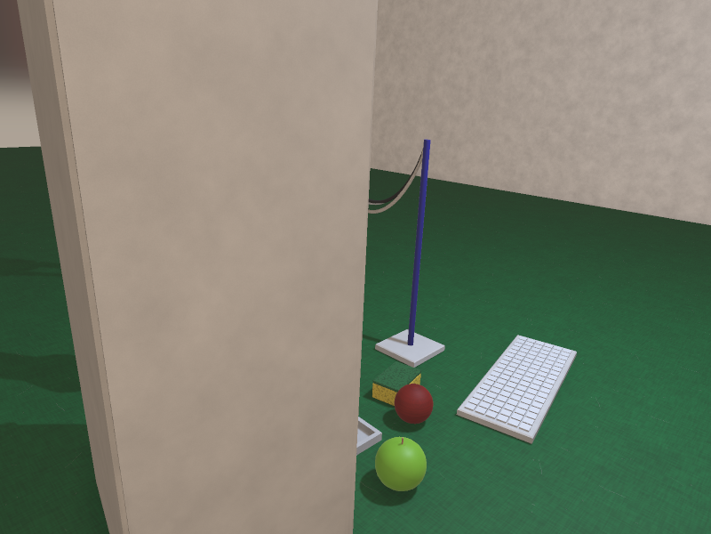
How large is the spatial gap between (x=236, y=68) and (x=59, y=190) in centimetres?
19.0

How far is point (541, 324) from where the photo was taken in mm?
1239

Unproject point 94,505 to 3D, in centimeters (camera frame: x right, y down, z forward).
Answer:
(-34.3, 31.3, 65.2)

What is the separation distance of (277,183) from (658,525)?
0.667 meters

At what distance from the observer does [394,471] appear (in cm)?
66.7

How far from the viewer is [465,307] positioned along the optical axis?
1321mm

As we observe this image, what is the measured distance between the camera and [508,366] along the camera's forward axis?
1.003m

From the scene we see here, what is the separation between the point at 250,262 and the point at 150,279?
0.081 metres

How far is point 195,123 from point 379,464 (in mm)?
516

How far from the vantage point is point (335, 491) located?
0.567 meters

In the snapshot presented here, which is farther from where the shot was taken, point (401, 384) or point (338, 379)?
point (401, 384)

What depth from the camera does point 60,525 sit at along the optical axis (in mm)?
621

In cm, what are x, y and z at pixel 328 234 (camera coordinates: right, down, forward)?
(-2.5, -3.0, 45.8)

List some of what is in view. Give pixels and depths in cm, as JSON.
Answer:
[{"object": "sponge", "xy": [394, 381], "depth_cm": 89.7}, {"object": "ball", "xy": [413, 403], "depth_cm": 80.9}, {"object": "keyboard", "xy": [519, 388], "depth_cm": 92.7}]

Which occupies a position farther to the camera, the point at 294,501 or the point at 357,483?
the point at 357,483

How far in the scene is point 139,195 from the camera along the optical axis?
1.165 feet

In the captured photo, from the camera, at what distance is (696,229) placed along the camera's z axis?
2.283 meters

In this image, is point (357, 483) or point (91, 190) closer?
point (91, 190)
